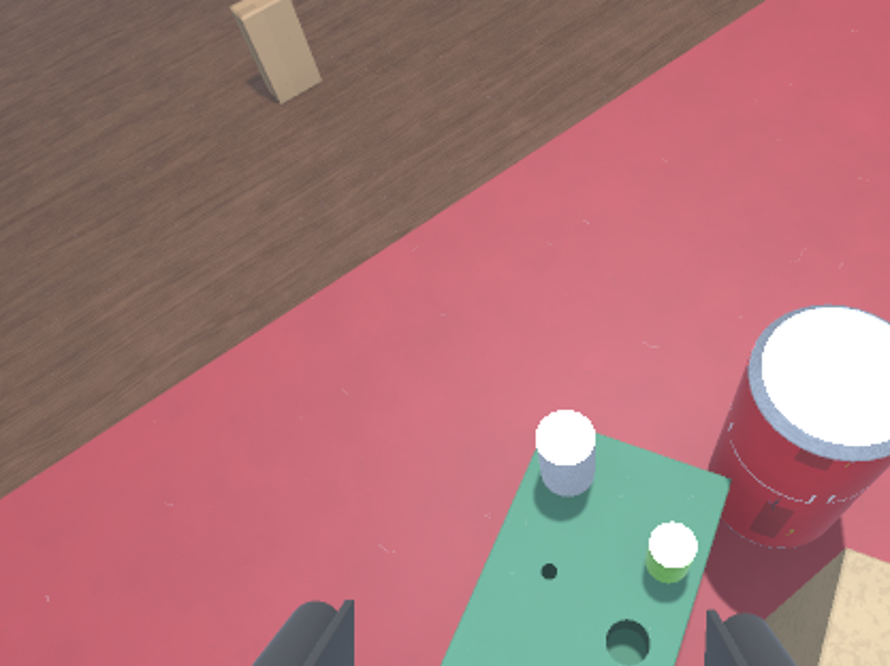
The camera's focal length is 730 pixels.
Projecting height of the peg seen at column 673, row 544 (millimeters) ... 25 mm
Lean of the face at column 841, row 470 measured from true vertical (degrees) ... 0°
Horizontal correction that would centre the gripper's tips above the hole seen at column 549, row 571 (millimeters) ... 53 mm
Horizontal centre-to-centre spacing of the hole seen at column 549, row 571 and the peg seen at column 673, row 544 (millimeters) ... 48 mm
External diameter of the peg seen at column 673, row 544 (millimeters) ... 18 mm
